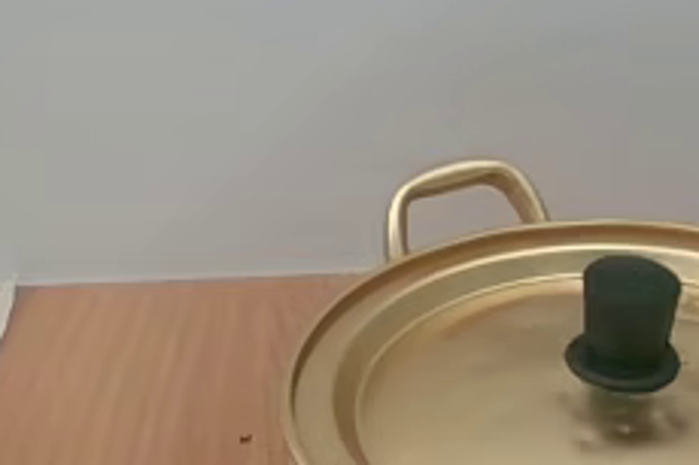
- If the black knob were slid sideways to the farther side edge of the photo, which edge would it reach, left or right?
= left
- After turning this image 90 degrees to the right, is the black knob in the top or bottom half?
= bottom
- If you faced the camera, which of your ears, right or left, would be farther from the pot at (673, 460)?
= right
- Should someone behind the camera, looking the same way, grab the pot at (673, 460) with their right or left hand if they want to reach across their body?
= left
